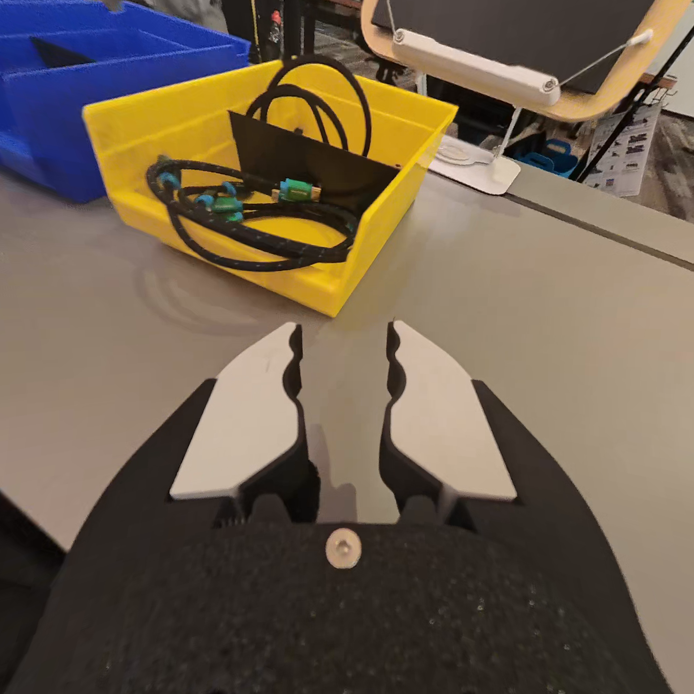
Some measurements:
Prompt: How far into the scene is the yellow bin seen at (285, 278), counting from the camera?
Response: 21.5 cm

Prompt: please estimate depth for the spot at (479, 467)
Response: 6.6 cm

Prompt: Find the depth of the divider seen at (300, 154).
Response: 29.6 cm

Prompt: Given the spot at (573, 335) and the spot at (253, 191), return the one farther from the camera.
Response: the spot at (253, 191)

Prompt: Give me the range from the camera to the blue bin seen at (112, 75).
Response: 26.1 cm

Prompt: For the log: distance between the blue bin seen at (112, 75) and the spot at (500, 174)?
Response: 51.9 cm

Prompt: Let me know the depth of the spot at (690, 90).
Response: 397.8 cm

